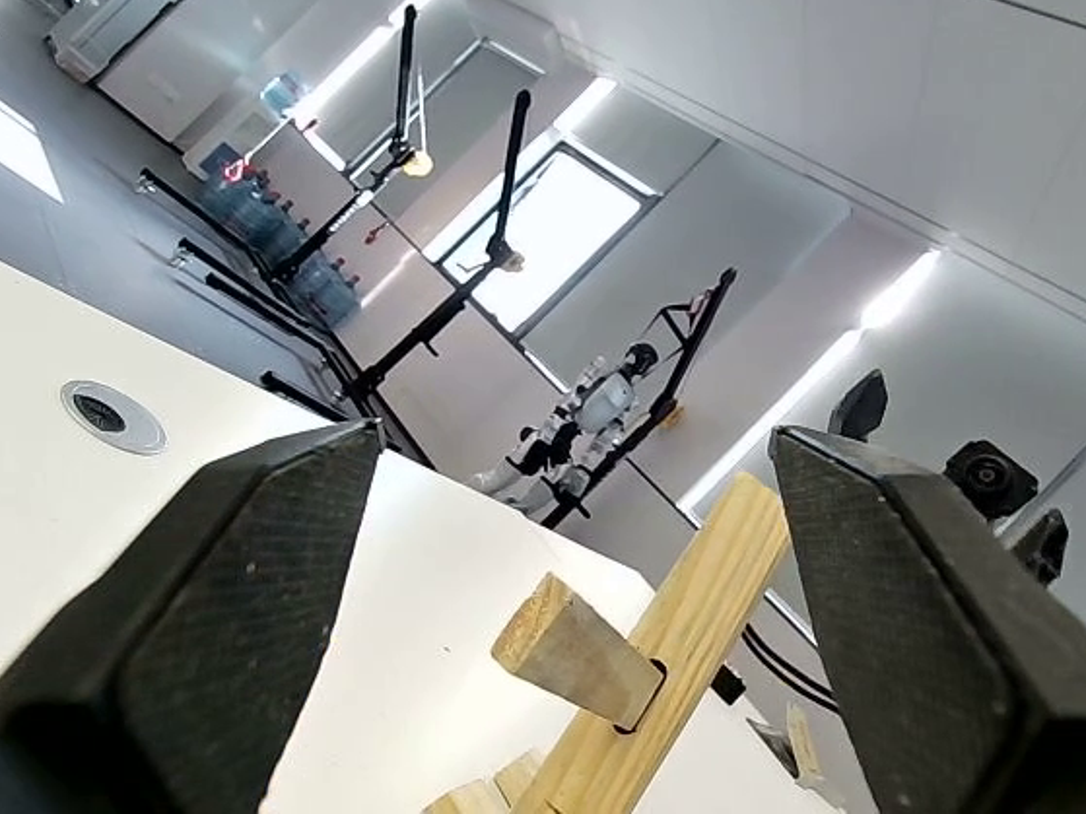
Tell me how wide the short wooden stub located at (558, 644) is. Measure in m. Around 0.025 metres across.
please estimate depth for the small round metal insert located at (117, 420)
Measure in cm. Roughly 34.5 centimetres from the viewpoint.
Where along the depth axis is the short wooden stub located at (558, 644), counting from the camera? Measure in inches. Somewhere near 6.6 inches.
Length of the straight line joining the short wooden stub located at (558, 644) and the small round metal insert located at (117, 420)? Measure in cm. Best guess: 32.5 centimetres.
